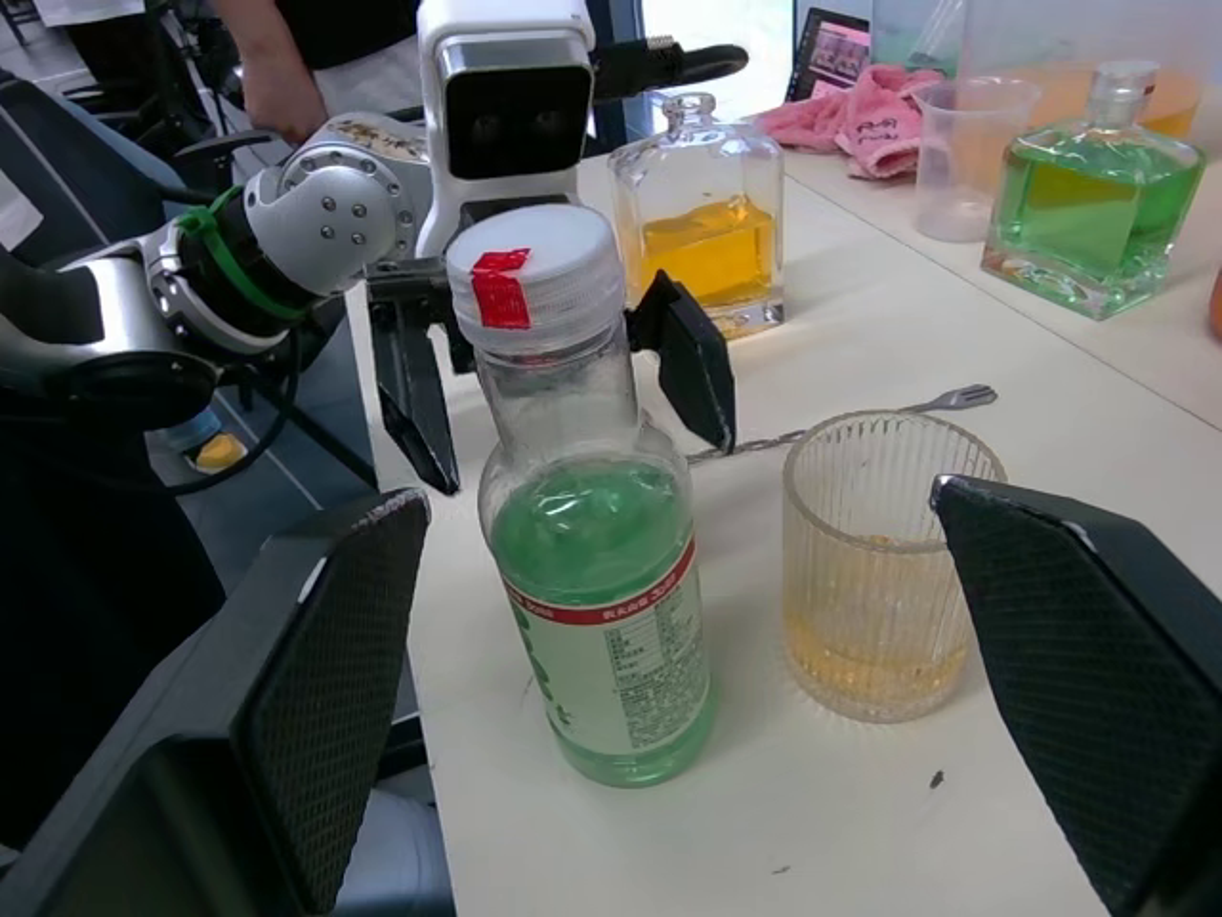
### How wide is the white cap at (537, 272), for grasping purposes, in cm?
3.7 cm.

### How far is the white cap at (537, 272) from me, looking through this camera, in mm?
152 mm.

